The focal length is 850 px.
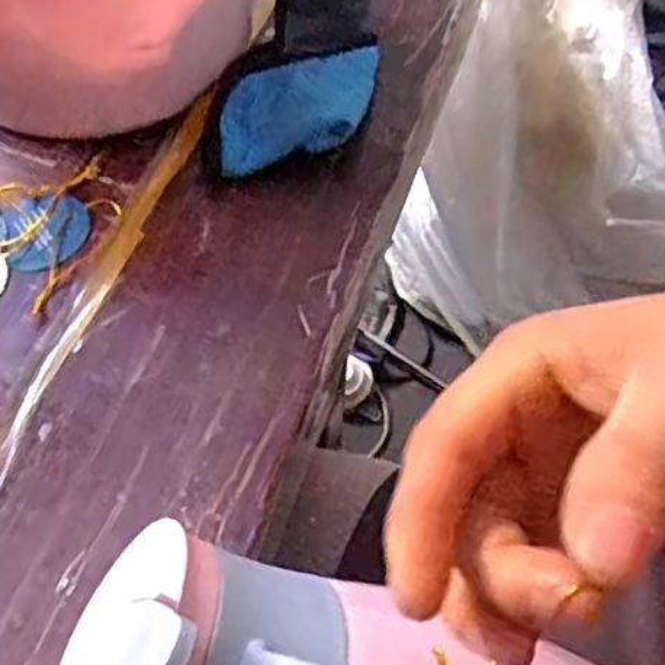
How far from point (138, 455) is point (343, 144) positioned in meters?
0.206

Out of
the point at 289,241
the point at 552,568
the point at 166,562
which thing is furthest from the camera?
the point at 289,241

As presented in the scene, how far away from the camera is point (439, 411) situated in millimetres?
217

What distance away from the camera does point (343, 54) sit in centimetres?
48.9

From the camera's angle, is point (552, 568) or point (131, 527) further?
point (131, 527)

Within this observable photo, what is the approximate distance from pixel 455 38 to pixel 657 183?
0.554 ft

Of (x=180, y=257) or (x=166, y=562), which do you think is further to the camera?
(x=180, y=257)

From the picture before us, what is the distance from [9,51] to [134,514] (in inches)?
9.45

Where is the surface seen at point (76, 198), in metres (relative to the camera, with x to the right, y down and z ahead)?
(-0.143, -0.075, 0.464)

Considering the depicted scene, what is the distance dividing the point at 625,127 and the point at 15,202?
0.407 metres

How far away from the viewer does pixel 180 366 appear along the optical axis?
41.6 cm

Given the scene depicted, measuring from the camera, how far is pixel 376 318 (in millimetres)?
1258

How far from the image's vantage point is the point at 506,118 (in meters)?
0.674

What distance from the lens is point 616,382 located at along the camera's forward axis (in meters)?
0.216

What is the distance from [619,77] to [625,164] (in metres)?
0.061

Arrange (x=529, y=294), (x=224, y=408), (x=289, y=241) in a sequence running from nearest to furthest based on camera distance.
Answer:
(x=224, y=408)
(x=289, y=241)
(x=529, y=294)

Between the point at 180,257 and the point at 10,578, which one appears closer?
the point at 10,578

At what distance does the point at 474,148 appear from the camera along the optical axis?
0.665 metres

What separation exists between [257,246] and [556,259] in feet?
0.956

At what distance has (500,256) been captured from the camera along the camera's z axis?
25.33 inches

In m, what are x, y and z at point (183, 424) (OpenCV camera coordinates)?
(-0.070, 0.043, 0.399)

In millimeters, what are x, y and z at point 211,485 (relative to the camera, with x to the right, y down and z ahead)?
(-54, 68, 380)

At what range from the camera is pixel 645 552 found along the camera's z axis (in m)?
0.181
